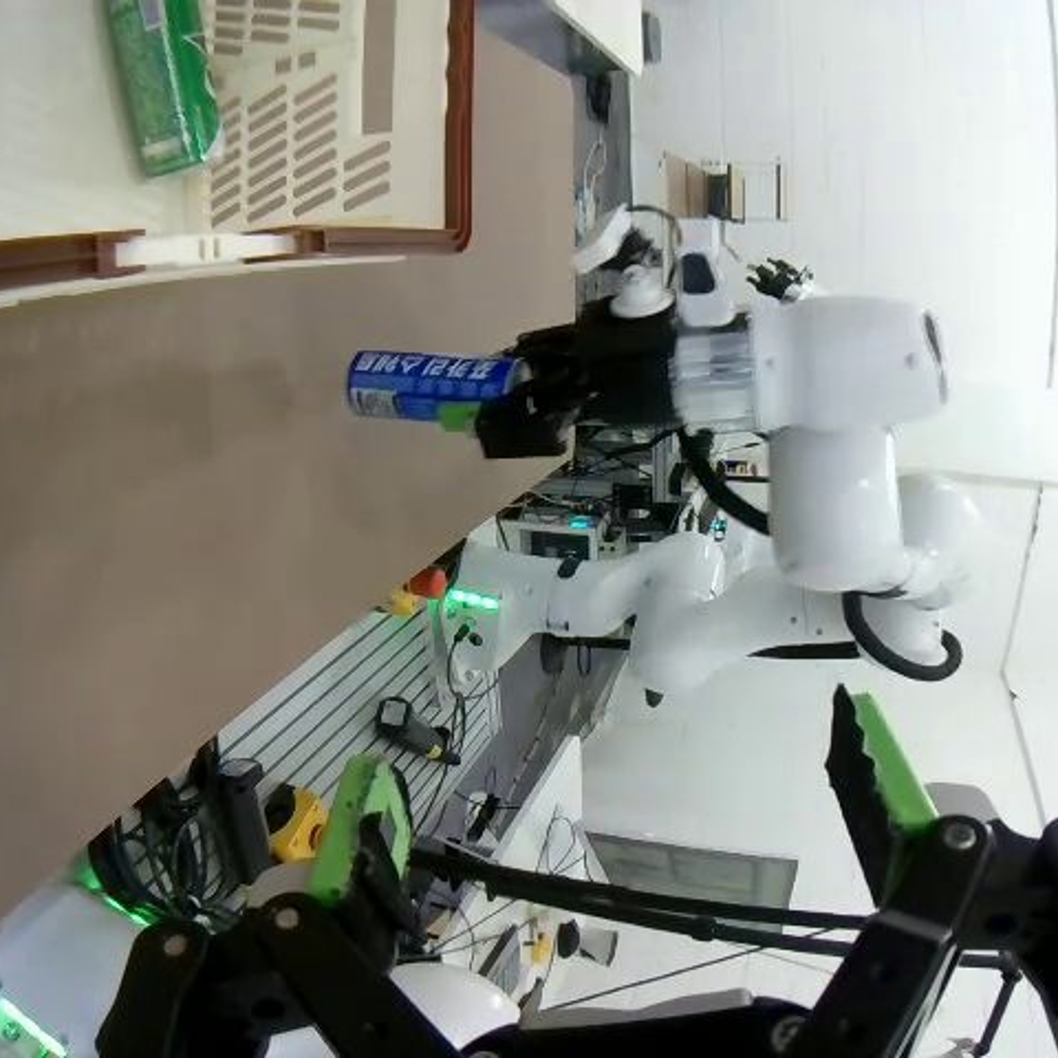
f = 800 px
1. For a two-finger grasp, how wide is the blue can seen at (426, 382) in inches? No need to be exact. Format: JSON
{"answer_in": 2}
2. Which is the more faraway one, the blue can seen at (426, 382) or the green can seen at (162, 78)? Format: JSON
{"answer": "blue can"}
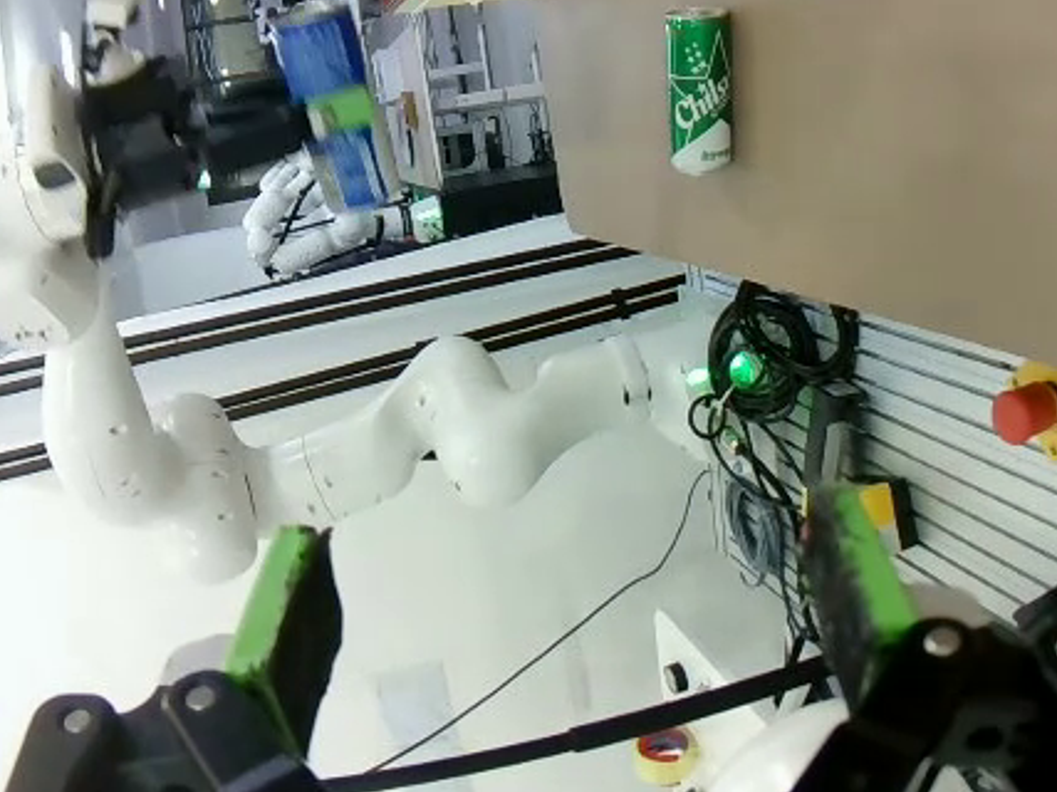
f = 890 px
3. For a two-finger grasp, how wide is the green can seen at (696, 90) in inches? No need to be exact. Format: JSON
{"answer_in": 2}
